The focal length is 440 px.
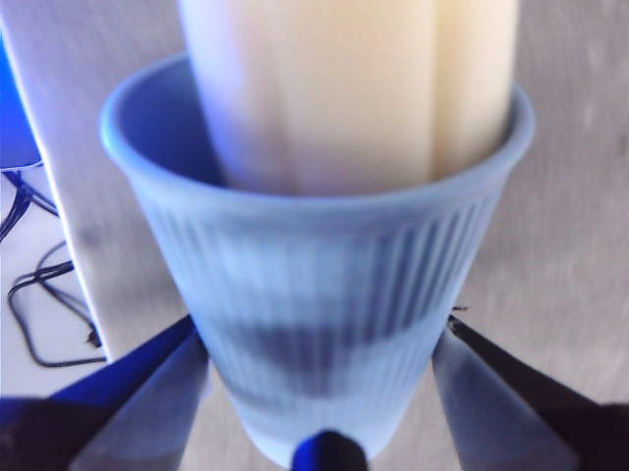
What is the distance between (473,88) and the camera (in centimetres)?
12.1

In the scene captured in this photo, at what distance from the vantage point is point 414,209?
0.07m

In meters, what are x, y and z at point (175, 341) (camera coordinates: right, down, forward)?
(-0.031, 0.023, 0.094)

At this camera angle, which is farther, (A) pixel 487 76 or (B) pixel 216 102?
(A) pixel 487 76

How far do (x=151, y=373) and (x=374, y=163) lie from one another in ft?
0.23

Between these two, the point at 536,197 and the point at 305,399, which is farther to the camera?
the point at 536,197

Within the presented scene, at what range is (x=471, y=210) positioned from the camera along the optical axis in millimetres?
73

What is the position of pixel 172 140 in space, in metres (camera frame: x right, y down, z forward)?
(-0.035, -0.022, 0.105)

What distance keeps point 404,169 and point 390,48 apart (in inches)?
1.20

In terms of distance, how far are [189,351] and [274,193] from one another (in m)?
0.04

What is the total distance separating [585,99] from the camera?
0.20 m

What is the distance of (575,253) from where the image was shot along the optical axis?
25.2cm

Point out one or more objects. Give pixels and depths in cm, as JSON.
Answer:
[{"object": "cup", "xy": [324, 285], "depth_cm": 7.0}, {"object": "sponge", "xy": [344, 88], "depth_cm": 11.0}]

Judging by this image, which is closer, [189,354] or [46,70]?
[189,354]

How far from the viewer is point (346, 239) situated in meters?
0.06

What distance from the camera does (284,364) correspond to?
86 millimetres

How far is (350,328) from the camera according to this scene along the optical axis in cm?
7.9

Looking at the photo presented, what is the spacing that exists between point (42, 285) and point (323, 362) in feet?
3.44
